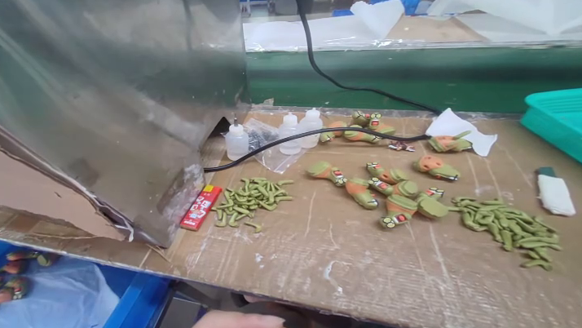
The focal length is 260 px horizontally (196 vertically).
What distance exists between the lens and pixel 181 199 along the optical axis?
0.30m

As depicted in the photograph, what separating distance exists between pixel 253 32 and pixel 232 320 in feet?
3.48

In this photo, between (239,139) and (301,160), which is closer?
(239,139)

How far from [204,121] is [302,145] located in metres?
0.17

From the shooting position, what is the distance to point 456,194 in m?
0.39

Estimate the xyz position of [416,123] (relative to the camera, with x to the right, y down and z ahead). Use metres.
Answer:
(0.213, -0.096, 0.504)

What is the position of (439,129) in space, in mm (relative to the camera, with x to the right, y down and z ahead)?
(228, -73, 464)

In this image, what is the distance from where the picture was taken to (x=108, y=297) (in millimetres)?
394

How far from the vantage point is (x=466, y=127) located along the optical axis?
467 millimetres

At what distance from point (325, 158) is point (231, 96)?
0.20 metres

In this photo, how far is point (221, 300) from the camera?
0.85m

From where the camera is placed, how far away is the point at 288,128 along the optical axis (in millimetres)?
391

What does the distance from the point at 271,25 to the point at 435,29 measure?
54.0 cm

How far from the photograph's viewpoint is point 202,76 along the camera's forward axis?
1.016 feet

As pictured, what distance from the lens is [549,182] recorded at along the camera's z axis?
40.8 centimetres

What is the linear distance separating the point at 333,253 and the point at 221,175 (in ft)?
0.68

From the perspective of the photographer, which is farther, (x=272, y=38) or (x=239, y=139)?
(x=272, y=38)

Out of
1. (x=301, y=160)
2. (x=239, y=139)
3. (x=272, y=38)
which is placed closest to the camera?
(x=239, y=139)

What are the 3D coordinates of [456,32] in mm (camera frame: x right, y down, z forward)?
(486, -532, 885)

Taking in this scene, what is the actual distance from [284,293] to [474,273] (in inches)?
7.83

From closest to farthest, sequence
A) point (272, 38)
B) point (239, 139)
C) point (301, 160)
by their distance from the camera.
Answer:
1. point (239, 139)
2. point (301, 160)
3. point (272, 38)

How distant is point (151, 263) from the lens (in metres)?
0.28
